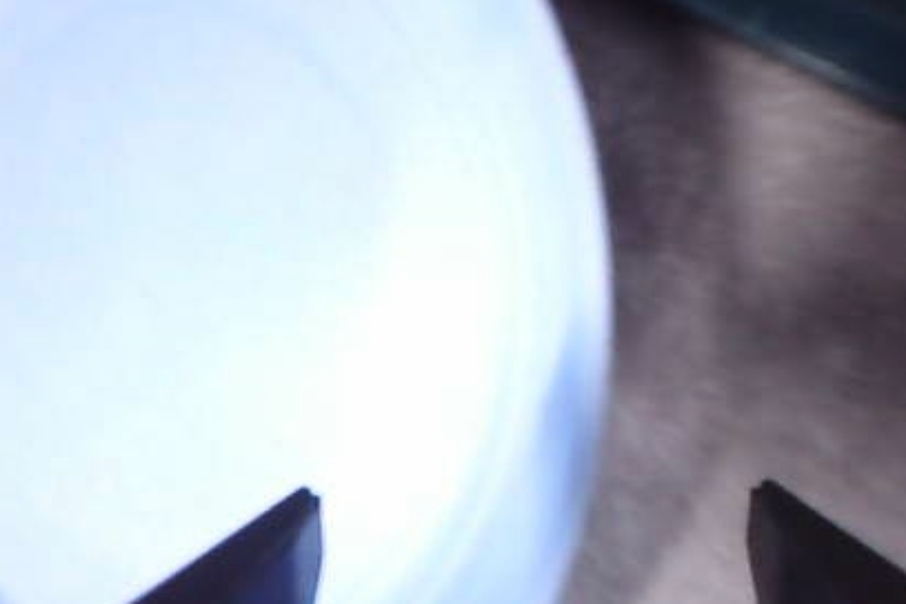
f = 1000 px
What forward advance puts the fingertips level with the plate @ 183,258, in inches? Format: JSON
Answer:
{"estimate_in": 3.0}
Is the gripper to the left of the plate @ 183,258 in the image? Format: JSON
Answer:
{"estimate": false}
